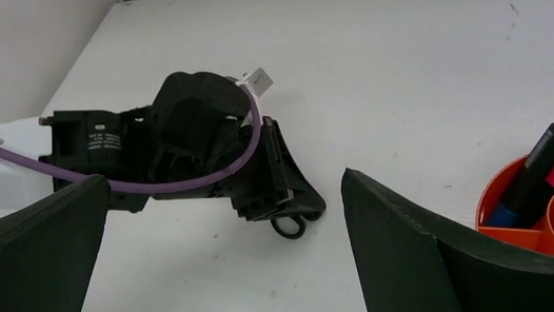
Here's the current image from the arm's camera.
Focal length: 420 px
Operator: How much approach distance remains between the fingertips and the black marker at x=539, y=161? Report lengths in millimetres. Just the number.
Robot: 99
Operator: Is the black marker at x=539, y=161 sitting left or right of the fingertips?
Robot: right
